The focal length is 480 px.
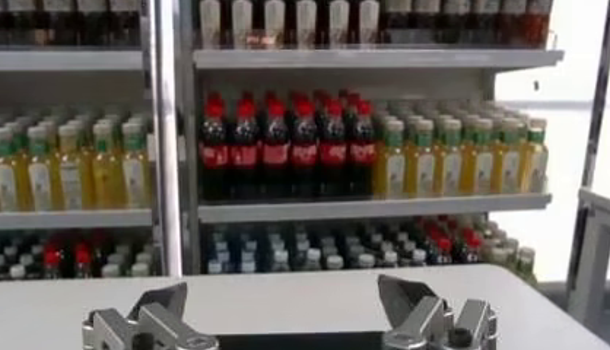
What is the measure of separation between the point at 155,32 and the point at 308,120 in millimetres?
405

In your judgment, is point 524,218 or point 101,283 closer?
point 101,283

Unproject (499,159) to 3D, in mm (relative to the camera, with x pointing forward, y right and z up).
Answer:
(1220, 482, 38)

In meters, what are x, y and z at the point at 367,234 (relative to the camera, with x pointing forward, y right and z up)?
(1.394, 0.177, -0.171)

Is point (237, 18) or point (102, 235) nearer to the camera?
point (237, 18)

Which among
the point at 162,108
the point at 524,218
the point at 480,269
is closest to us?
the point at 480,269

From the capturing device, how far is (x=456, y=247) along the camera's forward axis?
1.26 meters

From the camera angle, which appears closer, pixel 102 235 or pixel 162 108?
pixel 162 108

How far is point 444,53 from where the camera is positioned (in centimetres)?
114.7

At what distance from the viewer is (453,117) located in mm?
1259

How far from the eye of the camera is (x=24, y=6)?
3.369ft

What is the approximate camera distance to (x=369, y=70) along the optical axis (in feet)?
4.83

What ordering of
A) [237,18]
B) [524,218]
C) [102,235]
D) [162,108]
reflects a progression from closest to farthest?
[162,108], [237,18], [102,235], [524,218]

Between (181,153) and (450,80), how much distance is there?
3.046 ft

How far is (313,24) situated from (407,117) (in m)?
0.33

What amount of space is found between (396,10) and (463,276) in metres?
0.74

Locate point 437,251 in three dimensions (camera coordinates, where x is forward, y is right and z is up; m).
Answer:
(1.241, 0.335, -0.196)

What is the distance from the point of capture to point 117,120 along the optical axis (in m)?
1.14

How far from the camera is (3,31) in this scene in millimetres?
1029

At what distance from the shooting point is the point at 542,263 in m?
1.86

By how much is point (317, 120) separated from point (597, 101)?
641mm

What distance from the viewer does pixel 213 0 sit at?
1.08 metres

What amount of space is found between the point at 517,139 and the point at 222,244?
799mm
